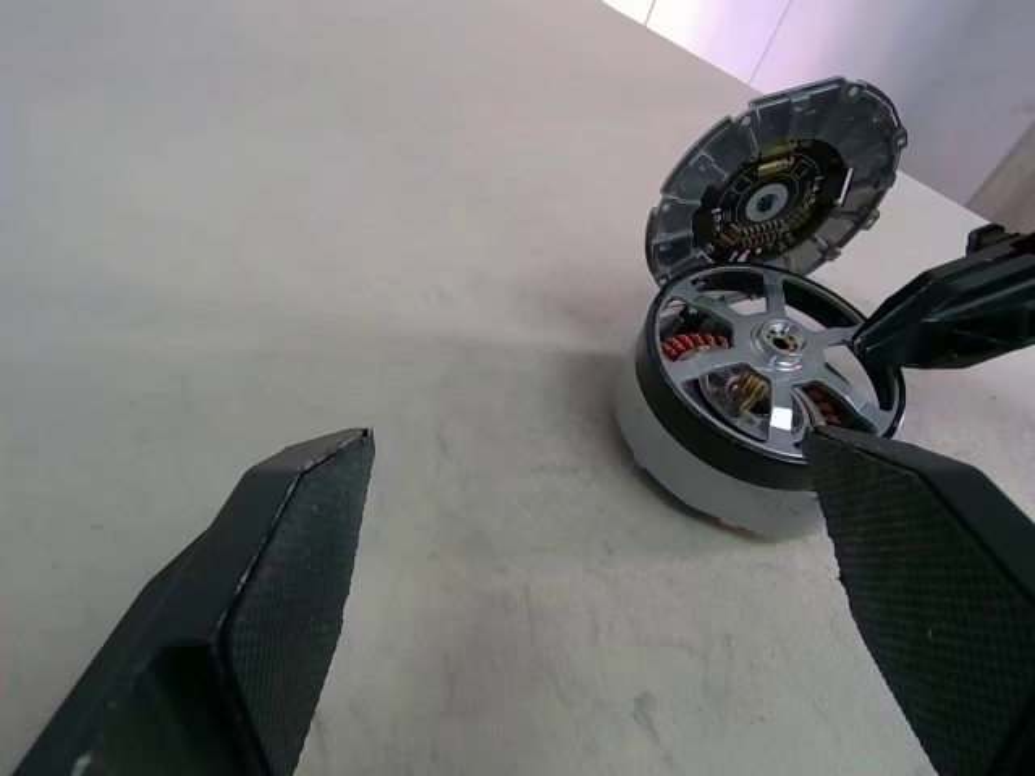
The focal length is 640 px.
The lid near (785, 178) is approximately 0.076 metres in width.
